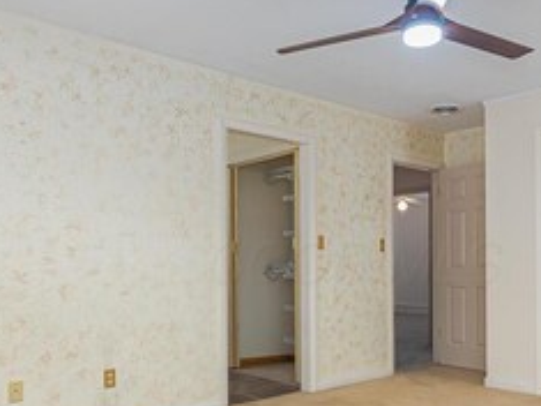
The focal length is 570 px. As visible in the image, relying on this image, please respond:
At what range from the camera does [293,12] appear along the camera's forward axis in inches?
127

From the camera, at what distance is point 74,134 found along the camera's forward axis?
364 centimetres

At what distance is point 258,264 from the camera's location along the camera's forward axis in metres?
6.34

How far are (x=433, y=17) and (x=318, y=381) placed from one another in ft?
10.4

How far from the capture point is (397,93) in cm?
454

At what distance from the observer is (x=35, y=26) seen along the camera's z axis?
357cm

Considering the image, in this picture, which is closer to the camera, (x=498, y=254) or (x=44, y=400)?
(x=44, y=400)

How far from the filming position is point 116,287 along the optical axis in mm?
3693

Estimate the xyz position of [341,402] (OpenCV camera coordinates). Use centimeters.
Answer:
(55, 148, 407)

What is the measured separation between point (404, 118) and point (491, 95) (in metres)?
1.01

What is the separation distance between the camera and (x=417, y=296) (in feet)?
34.1

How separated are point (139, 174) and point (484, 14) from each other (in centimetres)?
228

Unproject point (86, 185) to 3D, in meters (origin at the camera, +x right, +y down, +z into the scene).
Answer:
(-1.05, -0.08, 3.65)

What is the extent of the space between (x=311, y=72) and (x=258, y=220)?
2539 millimetres

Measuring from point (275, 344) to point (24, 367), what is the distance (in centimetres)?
335

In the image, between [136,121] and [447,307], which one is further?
[447,307]

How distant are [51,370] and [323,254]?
2206mm

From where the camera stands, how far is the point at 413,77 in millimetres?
4127

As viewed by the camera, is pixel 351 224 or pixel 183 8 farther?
pixel 351 224

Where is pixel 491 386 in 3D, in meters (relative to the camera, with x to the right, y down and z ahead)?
(1.83, 1.50, 4.36)

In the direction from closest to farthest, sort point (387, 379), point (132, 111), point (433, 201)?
point (132, 111)
point (387, 379)
point (433, 201)

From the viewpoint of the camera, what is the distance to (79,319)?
3535 millimetres

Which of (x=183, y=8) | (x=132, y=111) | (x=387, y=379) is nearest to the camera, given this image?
(x=183, y=8)
